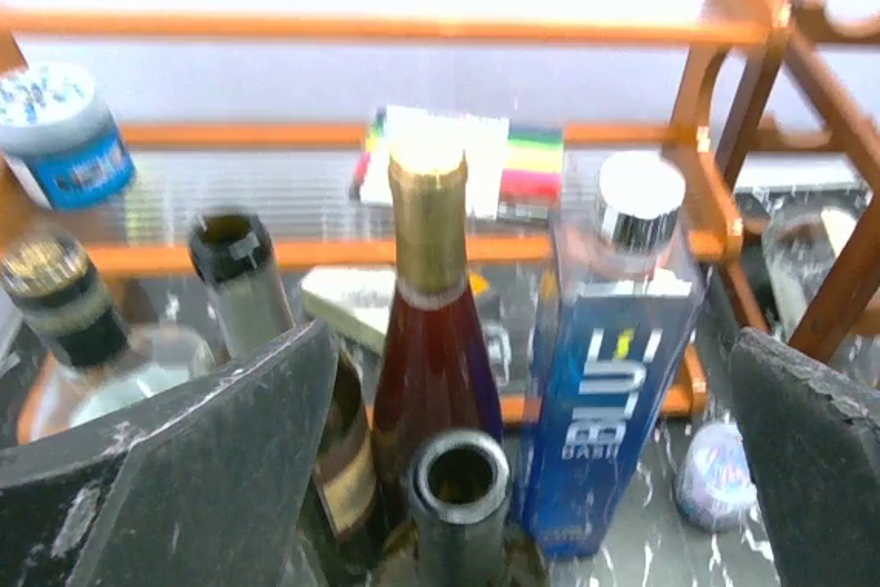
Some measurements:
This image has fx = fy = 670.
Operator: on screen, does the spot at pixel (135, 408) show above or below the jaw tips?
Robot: below
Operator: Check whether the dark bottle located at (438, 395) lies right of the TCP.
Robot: no
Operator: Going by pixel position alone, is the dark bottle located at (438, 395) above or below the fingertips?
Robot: below
